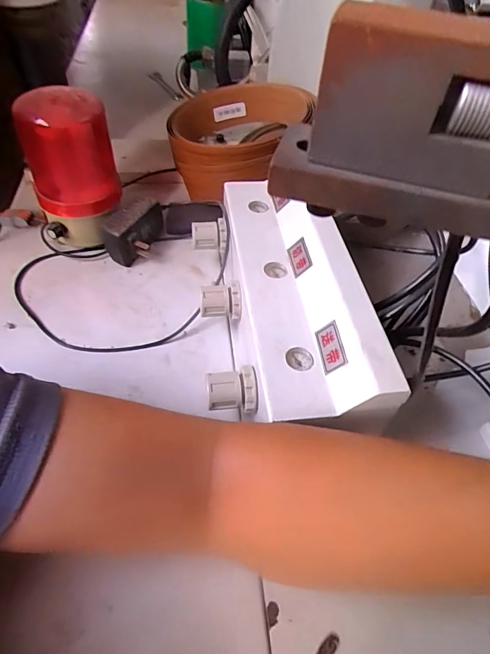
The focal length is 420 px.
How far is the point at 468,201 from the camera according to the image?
13.1cm

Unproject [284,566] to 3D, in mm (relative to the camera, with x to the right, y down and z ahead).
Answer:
(23, 141, 246)

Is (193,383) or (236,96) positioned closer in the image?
(193,383)

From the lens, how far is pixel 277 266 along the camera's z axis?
38.6 centimetres

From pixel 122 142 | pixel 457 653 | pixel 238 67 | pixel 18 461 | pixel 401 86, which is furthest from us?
pixel 238 67

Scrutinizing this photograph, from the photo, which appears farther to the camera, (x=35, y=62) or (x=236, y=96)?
(x=236, y=96)

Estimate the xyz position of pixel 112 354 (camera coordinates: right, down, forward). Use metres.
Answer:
(-0.129, 0.027, 0.408)

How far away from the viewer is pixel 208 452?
9.96 inches

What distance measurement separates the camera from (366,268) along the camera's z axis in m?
0.510

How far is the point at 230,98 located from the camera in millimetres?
633

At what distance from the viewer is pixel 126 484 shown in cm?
23.0

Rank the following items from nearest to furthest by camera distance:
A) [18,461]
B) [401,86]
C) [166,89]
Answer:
1. [401,86]
2. [18,461]
3. [166,89]

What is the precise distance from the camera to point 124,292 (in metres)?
0.468

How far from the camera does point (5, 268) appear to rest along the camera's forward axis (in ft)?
1.520

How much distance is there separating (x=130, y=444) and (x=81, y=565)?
105mm

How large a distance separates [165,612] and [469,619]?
0.669ft

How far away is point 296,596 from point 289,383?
143mm

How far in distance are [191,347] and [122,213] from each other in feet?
0.581

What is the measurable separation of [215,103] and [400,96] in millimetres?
597

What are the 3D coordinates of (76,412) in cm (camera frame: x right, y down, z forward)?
(-10.0, 5.1, 24.7)

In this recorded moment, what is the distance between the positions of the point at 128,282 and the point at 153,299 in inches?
1.60

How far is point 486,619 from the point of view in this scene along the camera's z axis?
28.3cm
